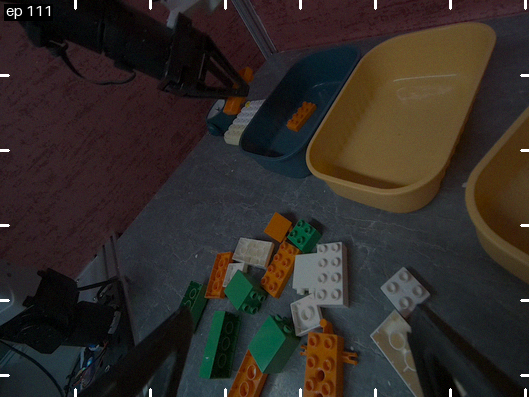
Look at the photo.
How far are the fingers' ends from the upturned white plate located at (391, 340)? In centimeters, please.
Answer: About 14.1 cm.
